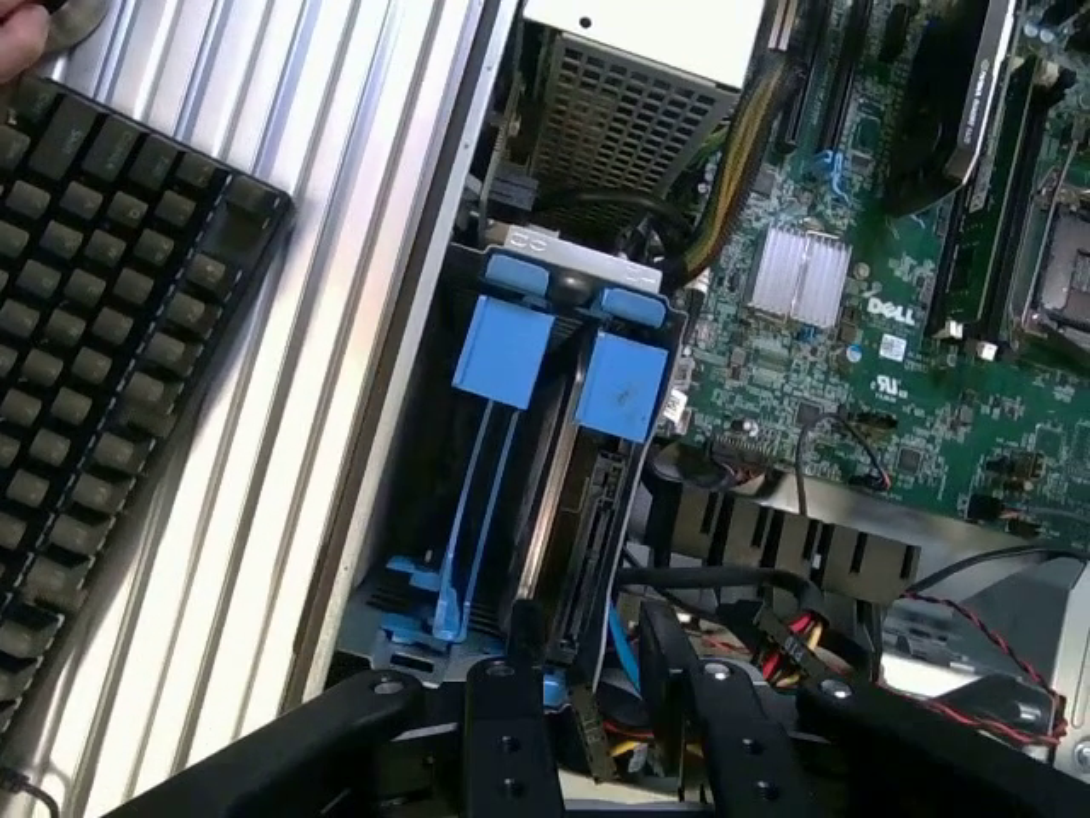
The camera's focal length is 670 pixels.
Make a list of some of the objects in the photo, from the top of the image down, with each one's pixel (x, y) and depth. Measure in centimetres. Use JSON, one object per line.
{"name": "black keyboard", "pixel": [128, 253], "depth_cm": 29.4}
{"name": "silver heatsink", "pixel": [801, 276], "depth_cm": 32.7}
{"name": "green motherboard", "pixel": [956, 425], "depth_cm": 34.3}

